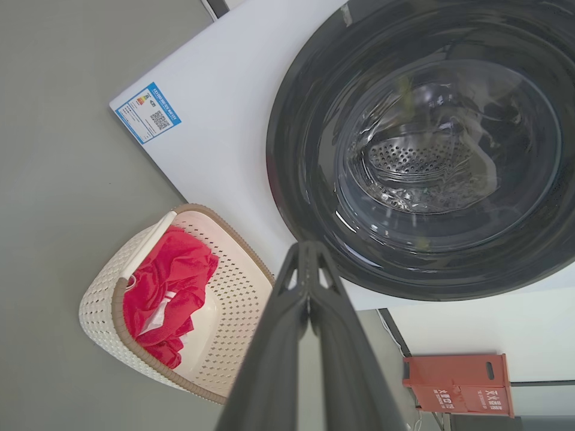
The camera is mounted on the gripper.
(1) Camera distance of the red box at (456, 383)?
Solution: Roughly 1281 mm from the viewpoint.
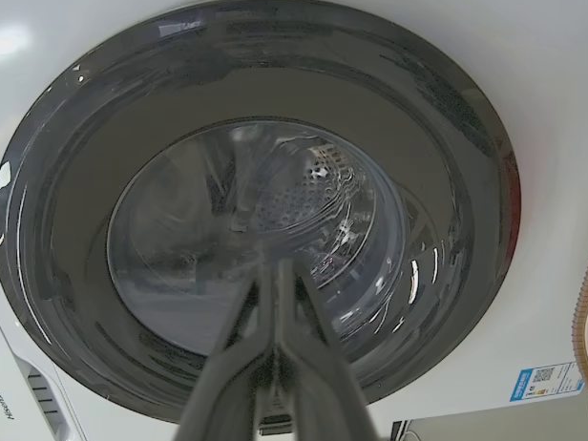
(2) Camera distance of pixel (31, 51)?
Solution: Roughly 337 mm from the viewpoint.
